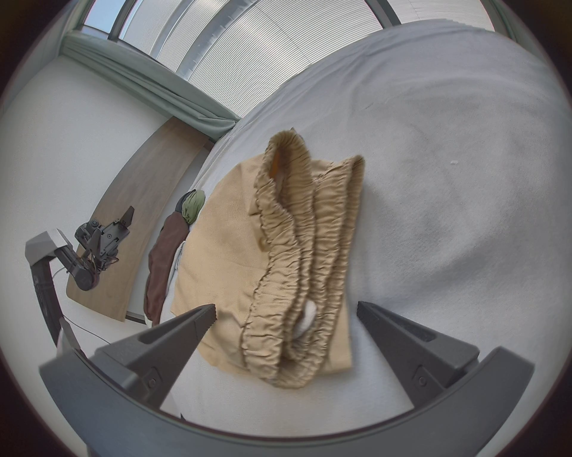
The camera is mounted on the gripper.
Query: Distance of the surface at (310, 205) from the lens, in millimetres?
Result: About 93mm from the camera.
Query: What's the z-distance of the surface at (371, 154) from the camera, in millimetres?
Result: Its depth is about 110mm.
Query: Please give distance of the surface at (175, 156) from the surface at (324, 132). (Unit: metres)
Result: They're about 1.230m apart.
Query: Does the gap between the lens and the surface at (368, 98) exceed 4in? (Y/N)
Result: Y.
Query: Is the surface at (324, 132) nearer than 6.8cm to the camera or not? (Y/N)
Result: N.
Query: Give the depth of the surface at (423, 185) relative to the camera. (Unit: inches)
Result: Roughly 2.9in from the viewpoint.
